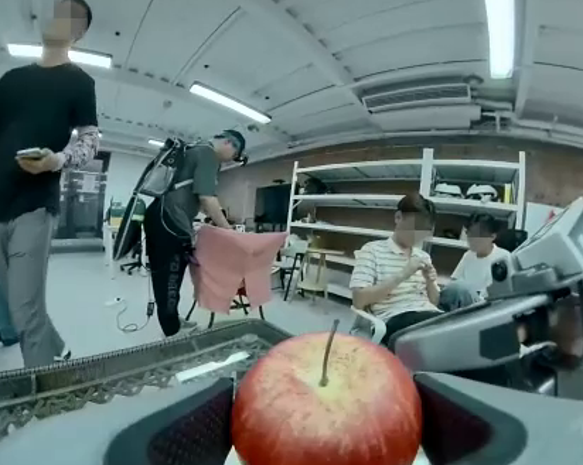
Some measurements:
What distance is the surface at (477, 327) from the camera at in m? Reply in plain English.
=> Its depth is about 0.08 m.
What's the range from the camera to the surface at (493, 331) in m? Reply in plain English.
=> Roughly 0.08 m.
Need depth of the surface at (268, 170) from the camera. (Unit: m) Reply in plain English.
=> 5.08 m, roughly.
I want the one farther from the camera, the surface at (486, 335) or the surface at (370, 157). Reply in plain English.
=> The surface at (370, 157) is the more distant one.
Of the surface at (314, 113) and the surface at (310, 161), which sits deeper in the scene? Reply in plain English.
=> The surface at (310, 161) is the farther one.
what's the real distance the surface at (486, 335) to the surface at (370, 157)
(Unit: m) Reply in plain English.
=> ~3.68 m
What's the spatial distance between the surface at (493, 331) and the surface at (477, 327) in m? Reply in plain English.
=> They're about 0.01 m apart.
